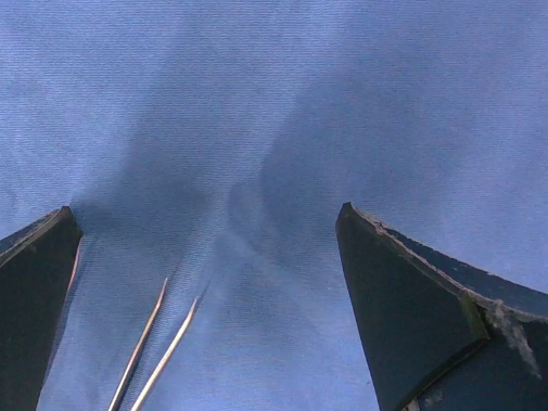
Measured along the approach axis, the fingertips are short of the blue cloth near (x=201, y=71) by 0.031 m.
